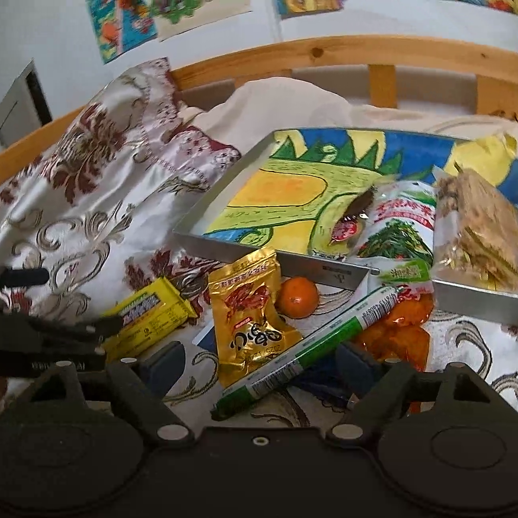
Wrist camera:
Query: If you ran np.flipud on the photo, which side would the tray at (x=407, y=155) appear on, left or right?
Result: right
Query: To get the tray at (x=407, y=155) out of the picture by the shortest sideways route, do I slide it left or right?
Result: right
Query: Does hugging the right side of the frame give less or more clearance from the green-white packet at (x=360, y=315) than hugging the left side?
Result: less
Query: Hit the green-white packet at (x=360, y=315) sideways toward the farthest side edge of the frame. Which way is that, right or left?
Result: left
